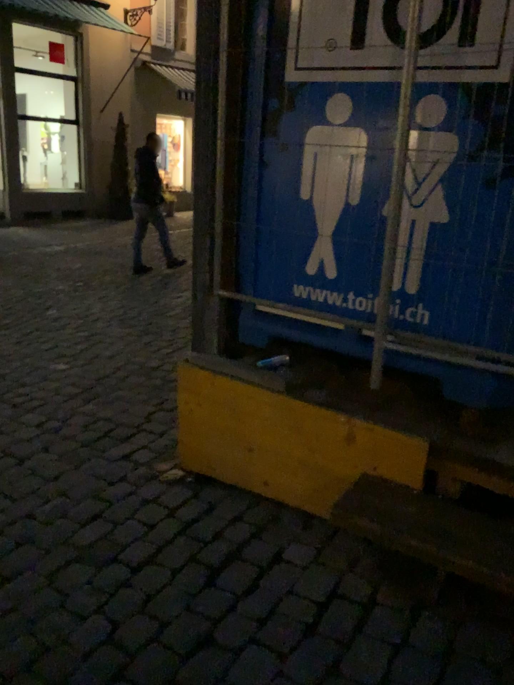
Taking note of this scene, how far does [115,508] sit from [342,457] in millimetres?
942

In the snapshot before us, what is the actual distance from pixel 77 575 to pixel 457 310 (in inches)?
61.2

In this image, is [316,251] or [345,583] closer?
[345,583]

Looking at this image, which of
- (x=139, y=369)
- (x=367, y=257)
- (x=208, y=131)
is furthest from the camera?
(x=139, y=369)

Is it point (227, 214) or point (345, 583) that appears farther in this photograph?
point (227, 214)

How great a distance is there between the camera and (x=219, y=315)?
2529 millimetres

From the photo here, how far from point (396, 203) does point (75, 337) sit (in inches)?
128

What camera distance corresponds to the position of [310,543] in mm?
2055

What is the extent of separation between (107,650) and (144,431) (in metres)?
1.42

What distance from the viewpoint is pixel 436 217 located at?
187 centimetres

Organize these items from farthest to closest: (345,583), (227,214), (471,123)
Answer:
(227,214), (345,583), (471,123)

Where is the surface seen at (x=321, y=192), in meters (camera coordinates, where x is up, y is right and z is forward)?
(0.51, 0.24, 2.07)

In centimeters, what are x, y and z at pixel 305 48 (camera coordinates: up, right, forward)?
(99, 17, 198)

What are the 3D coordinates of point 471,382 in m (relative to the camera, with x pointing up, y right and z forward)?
(-0.16, 0.72, 1.92)

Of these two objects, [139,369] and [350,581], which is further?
[139,369]

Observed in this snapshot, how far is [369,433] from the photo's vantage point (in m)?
1.99

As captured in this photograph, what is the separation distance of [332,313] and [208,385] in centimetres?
60

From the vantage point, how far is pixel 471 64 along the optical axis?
1.71m

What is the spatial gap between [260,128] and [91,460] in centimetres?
166

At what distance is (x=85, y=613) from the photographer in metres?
1.78

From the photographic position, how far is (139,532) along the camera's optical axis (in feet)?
7.04

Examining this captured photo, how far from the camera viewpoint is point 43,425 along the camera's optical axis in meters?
3.03

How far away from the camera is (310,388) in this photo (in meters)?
2.24
